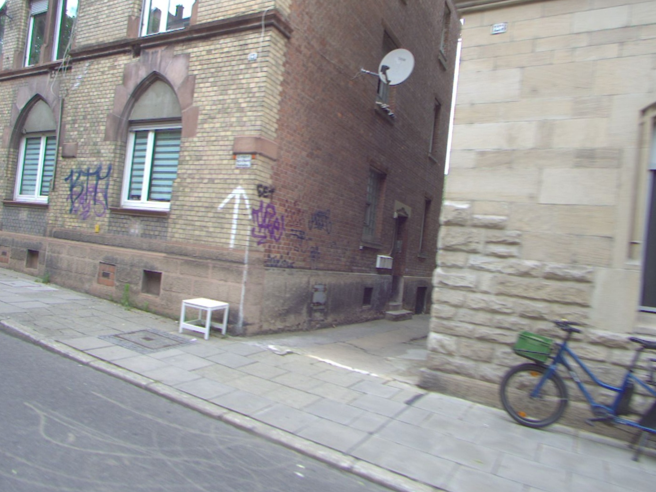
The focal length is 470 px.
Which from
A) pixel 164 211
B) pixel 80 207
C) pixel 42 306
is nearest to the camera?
pixel 42 306

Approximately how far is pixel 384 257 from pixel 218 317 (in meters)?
5.93

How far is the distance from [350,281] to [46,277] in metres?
6.54

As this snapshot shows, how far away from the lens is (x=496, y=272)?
5547 mm

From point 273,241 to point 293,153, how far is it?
1569 millimetres

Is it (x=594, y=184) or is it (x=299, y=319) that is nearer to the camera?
(x=594, y=184)

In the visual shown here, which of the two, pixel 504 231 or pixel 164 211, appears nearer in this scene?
pixel 504 231

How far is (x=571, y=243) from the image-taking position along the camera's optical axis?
17.1 ft

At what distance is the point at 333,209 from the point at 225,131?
2.96 metres

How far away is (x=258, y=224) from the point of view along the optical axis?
24.5ft

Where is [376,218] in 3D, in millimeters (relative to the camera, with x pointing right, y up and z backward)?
(1269, 703, -12393)

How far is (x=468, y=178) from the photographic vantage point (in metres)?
5.77

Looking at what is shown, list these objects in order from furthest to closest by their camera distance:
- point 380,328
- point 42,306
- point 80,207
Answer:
point 380,328
point 80,207
point 42,306

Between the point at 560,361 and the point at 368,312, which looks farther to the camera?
the point at 368,312

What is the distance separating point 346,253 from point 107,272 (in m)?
4.93

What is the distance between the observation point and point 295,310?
855 centimetres

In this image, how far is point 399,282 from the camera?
46.4 ft

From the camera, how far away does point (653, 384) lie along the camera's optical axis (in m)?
4.39

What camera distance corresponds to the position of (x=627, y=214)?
500 cm

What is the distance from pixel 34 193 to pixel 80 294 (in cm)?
375

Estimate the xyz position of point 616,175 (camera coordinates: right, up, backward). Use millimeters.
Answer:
(3011, 711, -5068)

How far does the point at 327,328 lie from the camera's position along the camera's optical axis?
969cm

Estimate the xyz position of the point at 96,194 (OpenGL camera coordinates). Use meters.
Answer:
(-4.68, 1.00, -9.16)
